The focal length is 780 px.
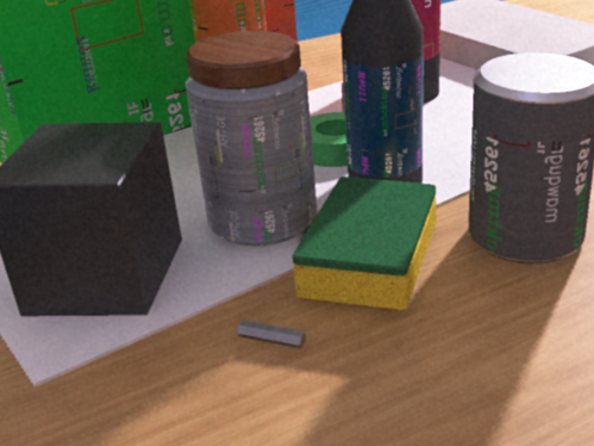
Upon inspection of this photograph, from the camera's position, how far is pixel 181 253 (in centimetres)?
50.2

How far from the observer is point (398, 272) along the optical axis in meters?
0.416

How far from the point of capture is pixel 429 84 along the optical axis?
68.4 cm

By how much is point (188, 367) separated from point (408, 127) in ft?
0.730

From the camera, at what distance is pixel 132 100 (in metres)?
0.637

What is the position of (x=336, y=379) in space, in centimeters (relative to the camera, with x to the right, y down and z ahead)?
(2.0, 7.8, 38.9)

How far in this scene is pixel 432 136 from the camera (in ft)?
2.060

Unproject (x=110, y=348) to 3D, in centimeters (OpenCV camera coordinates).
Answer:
(-9.7, 6.6, 42.5)

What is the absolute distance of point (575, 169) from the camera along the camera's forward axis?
1.408 feet

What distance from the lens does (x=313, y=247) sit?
1.441 feet

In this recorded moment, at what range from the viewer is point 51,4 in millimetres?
568

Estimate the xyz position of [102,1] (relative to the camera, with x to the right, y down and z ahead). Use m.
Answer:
(-0.141, -0.162, 0.593)

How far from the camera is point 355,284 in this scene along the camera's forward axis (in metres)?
0.429
